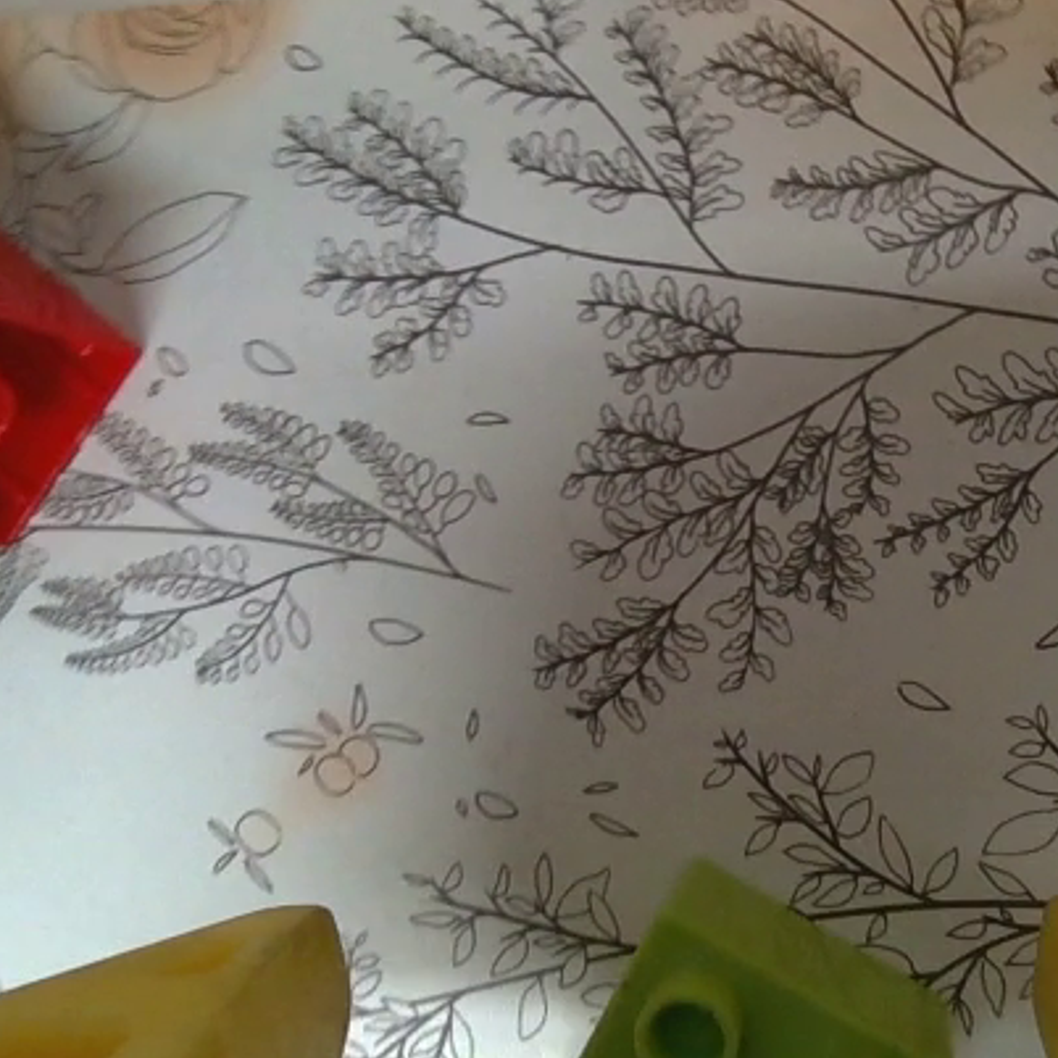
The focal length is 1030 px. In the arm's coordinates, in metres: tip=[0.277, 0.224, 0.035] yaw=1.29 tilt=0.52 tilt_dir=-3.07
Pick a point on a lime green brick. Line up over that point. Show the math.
Lime green brick: pixel (761, 1056)
Where the gripper would land: (695, 943)
Gap right in the picture: about 0.006 m
Gap up in the picture: about -0.011 m
Picture right, in the arm's axes = (cos(yaw), sin(yaw)) = (cos(1.29), sin(1.29)) = (0.277, 0.961)
Picture up, in the arm's axes = (-sin(yaw), cos(yaw)) = (-0.961, 0.277)
Move = gap right * picture right + gap up * picture up = 0.006 * (0.277, 0.961) + (-0.011) * (-0.961, 0.277) = (0.012, 0.003) m
Goal = tip + move = (0.277, 0.224) + (0.012, 0.003) = (0.289, 0.227) m
Distance to move = sqrt(0.012^2 + 0.003^2) = 0.012 m
Lined up to begin with (within 0.02 m)? 0.012 < 0.02, so yes
